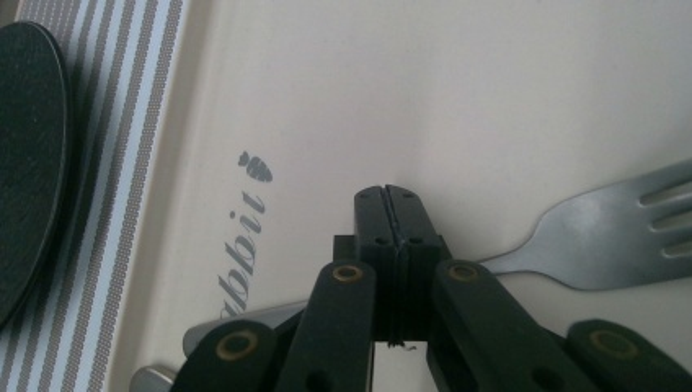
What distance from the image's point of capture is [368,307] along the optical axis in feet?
0.202

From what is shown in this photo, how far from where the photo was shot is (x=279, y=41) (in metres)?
0.144

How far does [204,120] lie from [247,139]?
0.029 m

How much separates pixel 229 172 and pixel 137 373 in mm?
93

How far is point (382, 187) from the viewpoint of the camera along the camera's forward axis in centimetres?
11.3

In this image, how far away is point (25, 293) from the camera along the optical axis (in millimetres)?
171

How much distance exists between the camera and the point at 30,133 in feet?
0.731

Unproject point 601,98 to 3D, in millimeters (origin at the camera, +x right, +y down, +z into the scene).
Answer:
(65, -24, 89)

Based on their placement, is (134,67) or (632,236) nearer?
(632,236)

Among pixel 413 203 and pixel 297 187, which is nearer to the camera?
pixel 413 203

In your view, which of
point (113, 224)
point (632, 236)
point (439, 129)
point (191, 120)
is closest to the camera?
point (632, 236)

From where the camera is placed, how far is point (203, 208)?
5.90 inches

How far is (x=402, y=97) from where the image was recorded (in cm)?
11.5

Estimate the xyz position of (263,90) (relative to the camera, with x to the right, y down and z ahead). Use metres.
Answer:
(-0.033, -0.042, 0.144)

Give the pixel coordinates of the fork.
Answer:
(603, 245)

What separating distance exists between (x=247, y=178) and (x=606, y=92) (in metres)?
0.119

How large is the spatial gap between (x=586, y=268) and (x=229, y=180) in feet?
0.408

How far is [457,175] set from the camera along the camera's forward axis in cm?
10.3
